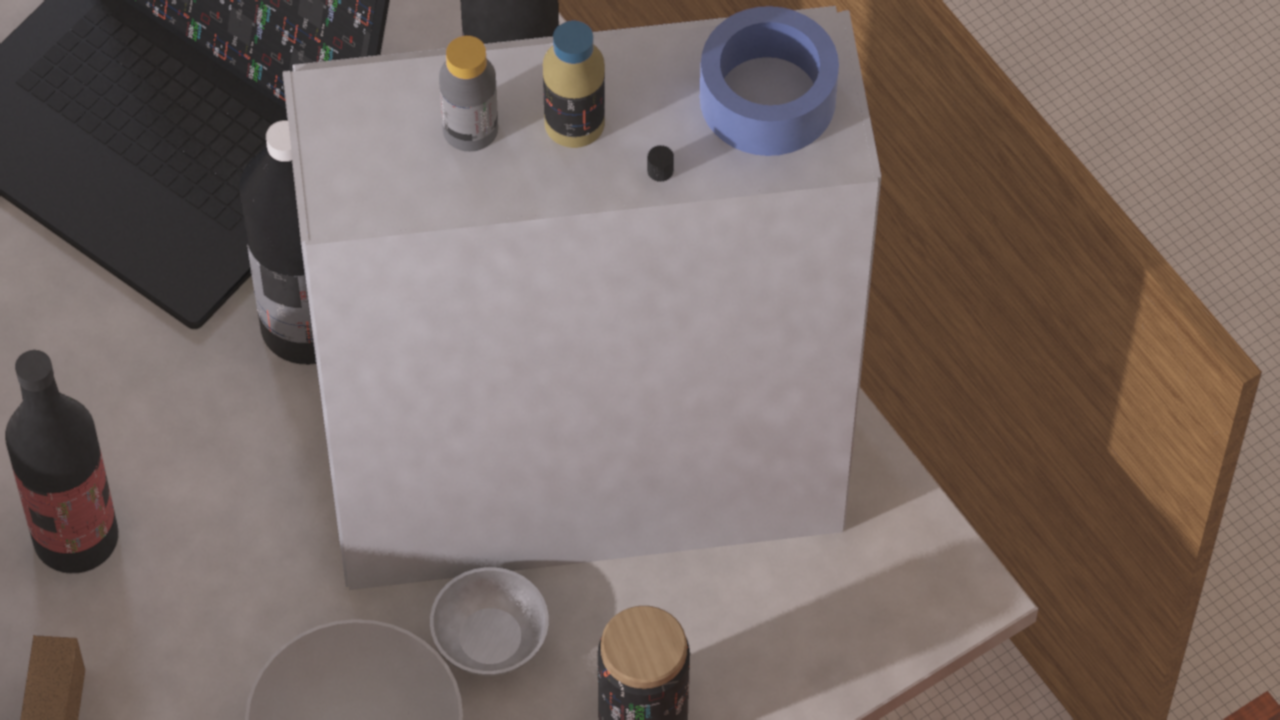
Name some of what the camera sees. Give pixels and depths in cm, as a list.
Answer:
- laptop (158, 127): 381.7 cm

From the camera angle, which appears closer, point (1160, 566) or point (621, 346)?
point (621, 346)

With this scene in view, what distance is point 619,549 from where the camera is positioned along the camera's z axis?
3.596 m

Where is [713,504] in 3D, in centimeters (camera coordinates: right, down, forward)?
(6.3, 12.5, 354.6)

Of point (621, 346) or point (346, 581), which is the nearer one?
point (621, 346)

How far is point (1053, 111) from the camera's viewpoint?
4577mm

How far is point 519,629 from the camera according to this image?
357.1 centimetres

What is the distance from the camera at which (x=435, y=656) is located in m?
3.501

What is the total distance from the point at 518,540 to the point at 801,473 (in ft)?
0.830

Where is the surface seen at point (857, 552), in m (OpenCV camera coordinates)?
(0.191, 0.169, 3.614)

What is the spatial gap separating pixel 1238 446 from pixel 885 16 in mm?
508

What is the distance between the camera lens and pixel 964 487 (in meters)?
4.140

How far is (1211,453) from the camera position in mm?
3562

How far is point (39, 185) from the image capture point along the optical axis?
12.421ft

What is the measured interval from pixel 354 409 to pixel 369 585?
0.315 meters

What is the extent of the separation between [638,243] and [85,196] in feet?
2.653

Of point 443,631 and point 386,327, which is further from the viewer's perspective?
point 443,631

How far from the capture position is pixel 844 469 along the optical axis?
3.522 meters
